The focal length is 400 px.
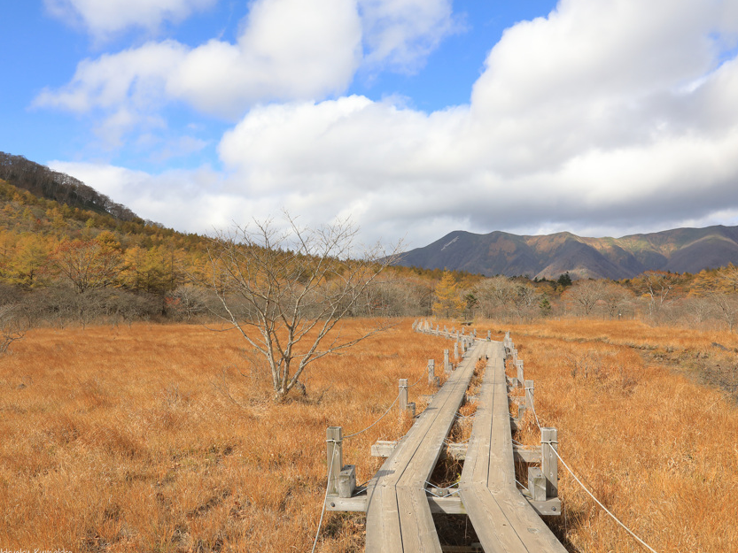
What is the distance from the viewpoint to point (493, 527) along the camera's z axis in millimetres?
3930

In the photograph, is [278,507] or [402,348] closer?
[278,507]

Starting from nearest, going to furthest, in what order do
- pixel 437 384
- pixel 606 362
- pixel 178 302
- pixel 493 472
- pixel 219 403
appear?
pixel 493 472
pixel 219 403
pixel 437 384
pixel 606 362
pixel 178 302

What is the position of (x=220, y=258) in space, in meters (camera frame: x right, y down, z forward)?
(-3.85, -0.44, 9.92)

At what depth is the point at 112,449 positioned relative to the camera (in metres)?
6.30

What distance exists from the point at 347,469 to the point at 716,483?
15.9ft

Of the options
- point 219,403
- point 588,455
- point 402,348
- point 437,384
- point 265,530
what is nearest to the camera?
point 265,530

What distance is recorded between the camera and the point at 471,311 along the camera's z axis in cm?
6300

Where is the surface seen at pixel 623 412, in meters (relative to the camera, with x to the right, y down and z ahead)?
(5.69, 3.11, 9.36)

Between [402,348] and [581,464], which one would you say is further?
[402,348]

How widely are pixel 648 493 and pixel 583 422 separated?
326 centimetres

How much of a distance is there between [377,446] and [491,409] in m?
3.85

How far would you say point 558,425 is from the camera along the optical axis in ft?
27.1

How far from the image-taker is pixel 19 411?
336 inches

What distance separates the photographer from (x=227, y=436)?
23.1 feet

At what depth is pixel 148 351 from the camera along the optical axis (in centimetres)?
1874

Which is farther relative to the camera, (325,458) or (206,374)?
(206,374)

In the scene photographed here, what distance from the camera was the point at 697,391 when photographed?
39.6 ft

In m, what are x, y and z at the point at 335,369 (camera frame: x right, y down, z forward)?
(-1.26, 3.36, 14.08)

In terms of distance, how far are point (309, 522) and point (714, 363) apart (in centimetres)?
2131

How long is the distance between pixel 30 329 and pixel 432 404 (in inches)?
1246

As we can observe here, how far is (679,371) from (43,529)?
20.8m

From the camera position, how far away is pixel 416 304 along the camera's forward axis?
223ft
